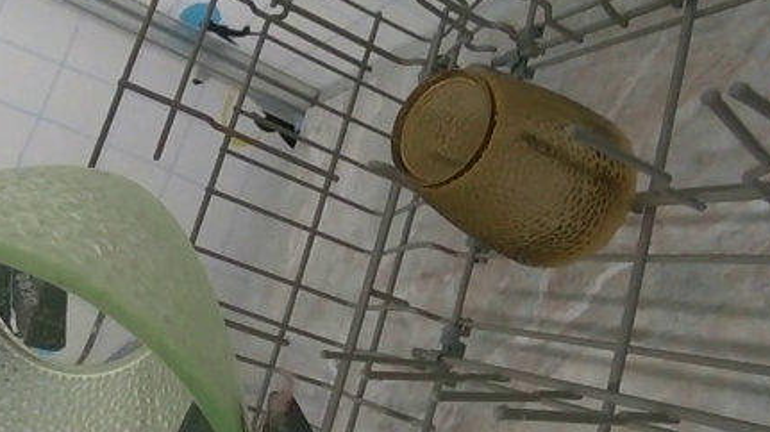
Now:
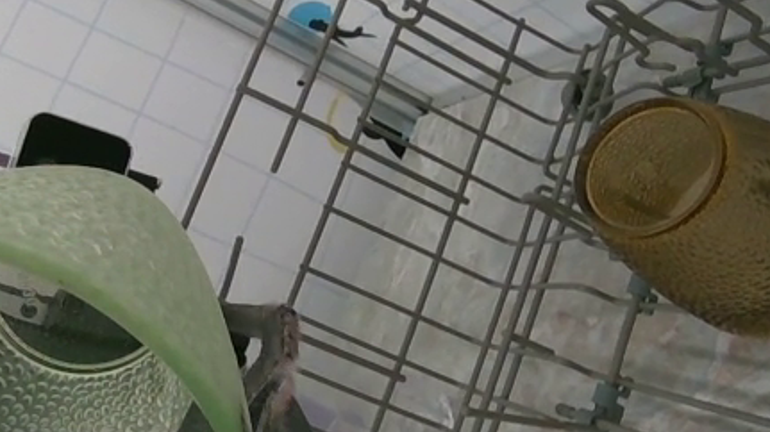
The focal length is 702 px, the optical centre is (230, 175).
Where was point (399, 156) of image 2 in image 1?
[291, 147]
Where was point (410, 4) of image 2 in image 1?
[276, 1]
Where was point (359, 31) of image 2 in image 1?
[247, 30]
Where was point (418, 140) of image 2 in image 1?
[307, 131]
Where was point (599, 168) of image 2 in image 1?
[412, 132]
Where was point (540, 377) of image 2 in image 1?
[408, 331]
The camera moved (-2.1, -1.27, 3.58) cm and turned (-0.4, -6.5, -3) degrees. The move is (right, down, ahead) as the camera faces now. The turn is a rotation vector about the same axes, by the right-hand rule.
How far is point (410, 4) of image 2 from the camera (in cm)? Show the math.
Match in image 1: (276, 1)
Lens distortion: small
With the camera's turn undone = (276, 1) rotated by (0.4, 6.5, 3) degrees = (366, -2)
Disparity in x = 366 - 410 = -44 px
Pixels from centre = 366 - 230 = 136 px
Depth = (focal length * move right - pixels from centre * move ahead) / disparity = (702 * (-2.1) - 136 * 3.58) / (-44) = (-1474.2 - 486.88) / (-44) = -1961.08 / (-44) = 44.6 cm
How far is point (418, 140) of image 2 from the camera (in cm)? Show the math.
Match in image 1: (307, 131)
Lens distortion: small
With the camera's turn undone = (307, 131) rotated by (0.4, 6.5, 3) degrees = (391, 131)
Disparity in x = 391 - 418 = -27 px
Pixels from centre = 391 - 230 = 161 px
Depth = (focal length * move right - pixels from centre * move ahead) / disparity = (702 * (-2.1) - 161 * 3.58) / (-27) = (-1474.2 - 576.38) / (-27) = -2050.58 / (-27) = 75.9 cm
